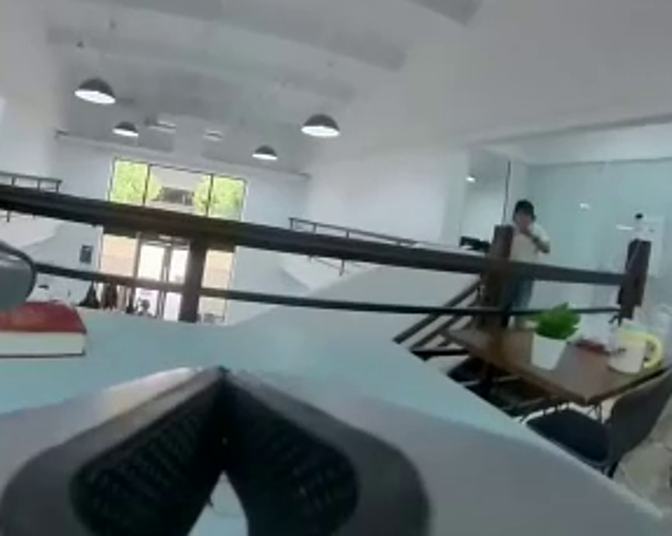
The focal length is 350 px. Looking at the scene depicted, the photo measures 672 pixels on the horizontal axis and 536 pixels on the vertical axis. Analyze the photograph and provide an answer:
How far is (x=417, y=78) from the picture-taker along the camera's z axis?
4.950 meters

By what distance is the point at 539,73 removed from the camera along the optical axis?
331.0 centimetres

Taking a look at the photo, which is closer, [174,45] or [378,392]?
[378,392]

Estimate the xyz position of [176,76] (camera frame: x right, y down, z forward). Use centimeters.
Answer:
(-253.0, -316.9, 483.9)

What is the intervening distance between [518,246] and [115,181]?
5.814 meters

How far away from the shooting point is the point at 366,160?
601.9cm

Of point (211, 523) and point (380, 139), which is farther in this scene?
point (380, 139)

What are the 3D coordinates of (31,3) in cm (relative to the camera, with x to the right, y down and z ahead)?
(-397.2, -355.0, 274.0)

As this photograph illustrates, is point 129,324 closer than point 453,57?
Yes

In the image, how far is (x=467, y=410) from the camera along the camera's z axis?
730 millimetres

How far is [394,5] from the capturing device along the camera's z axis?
375.9 cm

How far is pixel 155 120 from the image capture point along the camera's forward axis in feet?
16.996

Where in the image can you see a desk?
[584, 361]

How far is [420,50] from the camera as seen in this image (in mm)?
4806

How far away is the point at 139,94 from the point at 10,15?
248.6 centimetres

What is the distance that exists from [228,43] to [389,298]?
4193mm

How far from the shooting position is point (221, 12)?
3.679 metres

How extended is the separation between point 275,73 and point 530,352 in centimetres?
550.8
